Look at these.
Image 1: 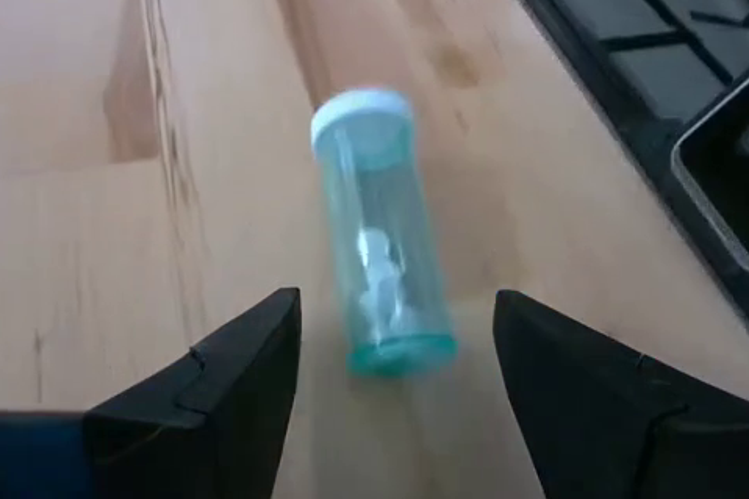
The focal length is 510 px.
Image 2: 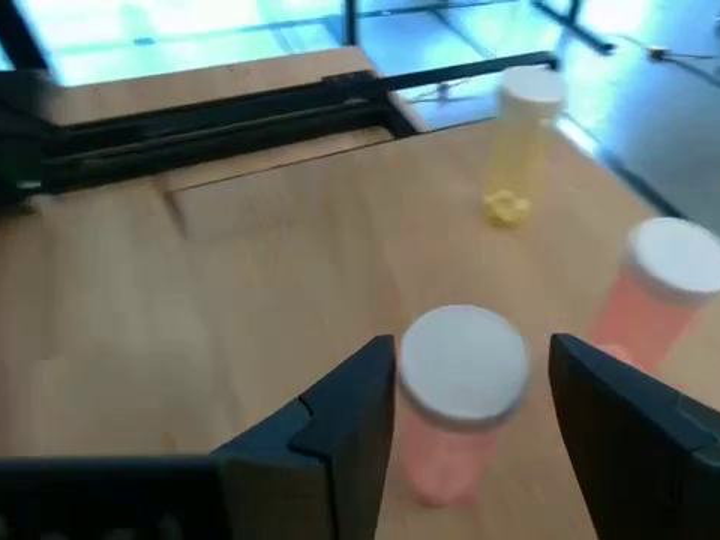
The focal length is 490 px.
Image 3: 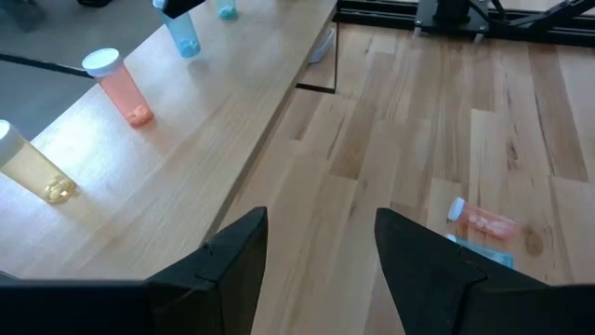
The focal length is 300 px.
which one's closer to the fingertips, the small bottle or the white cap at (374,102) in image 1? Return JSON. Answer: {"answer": "small bottle"}
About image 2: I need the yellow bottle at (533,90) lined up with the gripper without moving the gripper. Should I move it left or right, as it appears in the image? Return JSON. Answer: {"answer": "left"}
